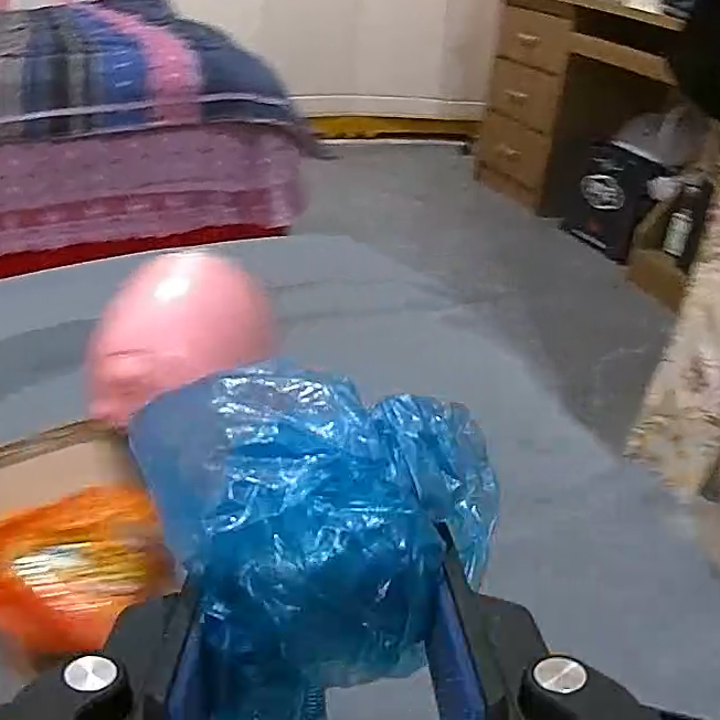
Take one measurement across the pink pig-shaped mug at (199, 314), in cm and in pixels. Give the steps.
True size ≈ 8.4 cm
Endpoints: (89, 366), (260, 286)
Size in the image = √((260 − 89)² + (366 − 286)²) = 189 px
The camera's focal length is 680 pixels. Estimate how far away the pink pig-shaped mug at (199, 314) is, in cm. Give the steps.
Distance from the camera = focal length × true size / size in the image = 680 × 8.4 / 189 = 30.2 cm
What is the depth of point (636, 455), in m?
0.944
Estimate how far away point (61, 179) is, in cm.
103.2
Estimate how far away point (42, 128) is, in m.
0.976
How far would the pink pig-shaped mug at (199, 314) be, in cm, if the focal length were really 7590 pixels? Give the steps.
Distance from the camera = focal length × true size / size in the image = 7590 × 8.4 / 189 = 337.3 cm
